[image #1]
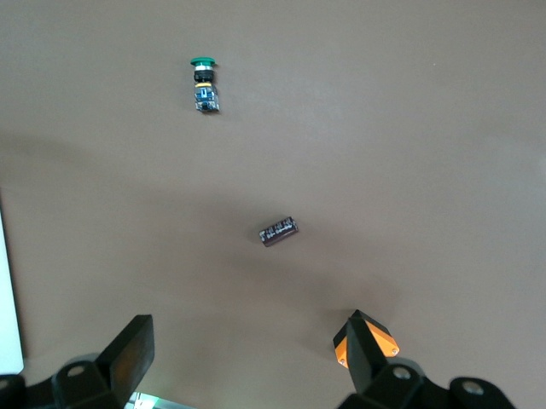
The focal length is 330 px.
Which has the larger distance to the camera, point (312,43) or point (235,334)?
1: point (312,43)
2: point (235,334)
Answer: 2
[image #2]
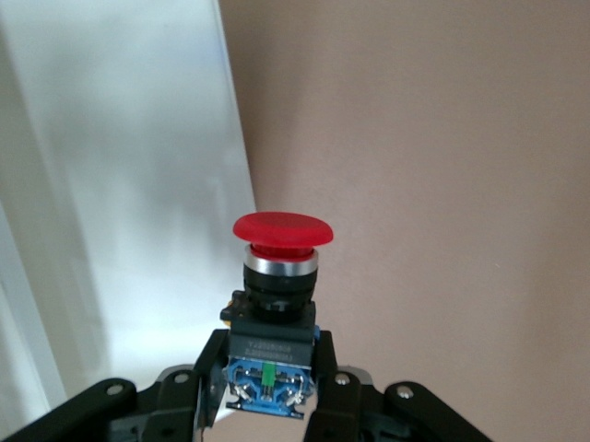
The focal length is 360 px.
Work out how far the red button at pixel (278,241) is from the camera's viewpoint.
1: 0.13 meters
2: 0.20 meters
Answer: 1
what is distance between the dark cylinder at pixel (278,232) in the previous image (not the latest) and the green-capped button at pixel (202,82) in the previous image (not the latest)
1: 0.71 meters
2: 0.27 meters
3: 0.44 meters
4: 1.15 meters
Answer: 2
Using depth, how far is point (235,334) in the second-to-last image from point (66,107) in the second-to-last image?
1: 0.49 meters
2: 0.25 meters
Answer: 1
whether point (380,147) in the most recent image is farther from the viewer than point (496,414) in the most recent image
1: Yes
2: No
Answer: 2
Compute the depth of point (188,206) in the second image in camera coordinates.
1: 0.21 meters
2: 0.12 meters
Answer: 1
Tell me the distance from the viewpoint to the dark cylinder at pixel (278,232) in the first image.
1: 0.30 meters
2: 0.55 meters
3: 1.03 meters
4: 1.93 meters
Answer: 2
